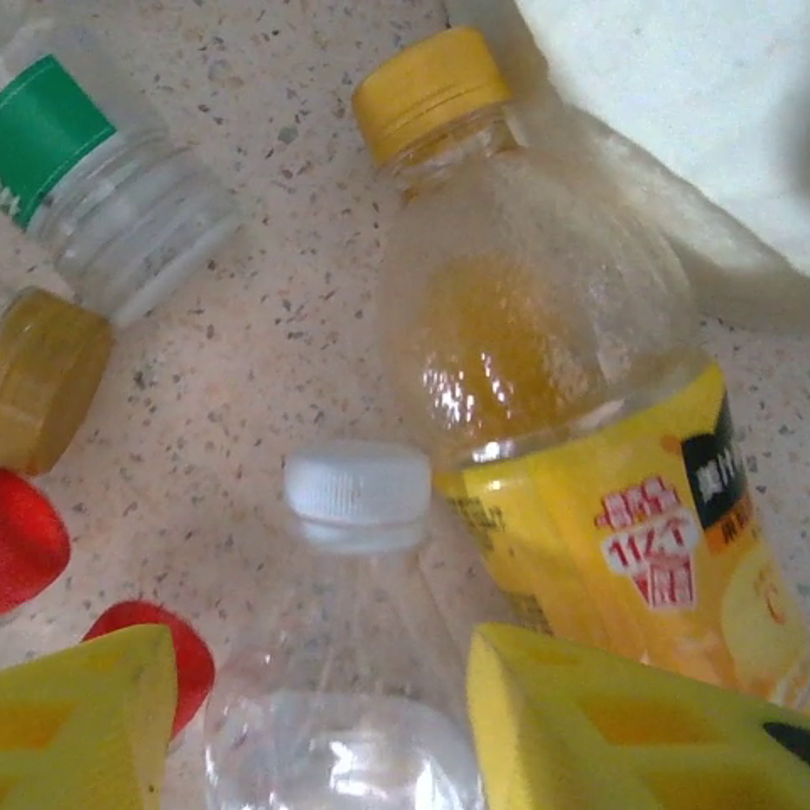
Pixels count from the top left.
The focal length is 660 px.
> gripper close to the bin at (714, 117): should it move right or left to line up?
right
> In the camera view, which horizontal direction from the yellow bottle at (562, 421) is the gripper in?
left
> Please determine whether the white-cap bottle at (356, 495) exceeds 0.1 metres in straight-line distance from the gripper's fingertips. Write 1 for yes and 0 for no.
0
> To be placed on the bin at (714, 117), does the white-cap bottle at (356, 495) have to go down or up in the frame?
up
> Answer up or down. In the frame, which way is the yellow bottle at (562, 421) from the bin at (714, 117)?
down
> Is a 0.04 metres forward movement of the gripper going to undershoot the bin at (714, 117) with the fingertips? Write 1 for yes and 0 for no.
1
